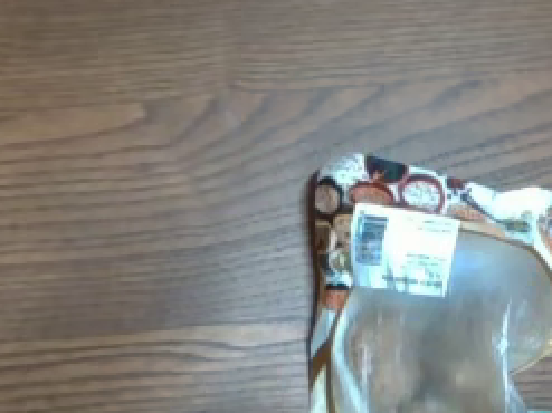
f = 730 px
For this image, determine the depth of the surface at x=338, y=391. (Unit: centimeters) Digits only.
35
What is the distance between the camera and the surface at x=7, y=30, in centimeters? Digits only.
40
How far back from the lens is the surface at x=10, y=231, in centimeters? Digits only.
37
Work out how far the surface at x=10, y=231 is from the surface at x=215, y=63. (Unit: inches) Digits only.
6
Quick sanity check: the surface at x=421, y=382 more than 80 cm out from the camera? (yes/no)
no
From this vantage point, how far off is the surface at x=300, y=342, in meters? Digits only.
0.37
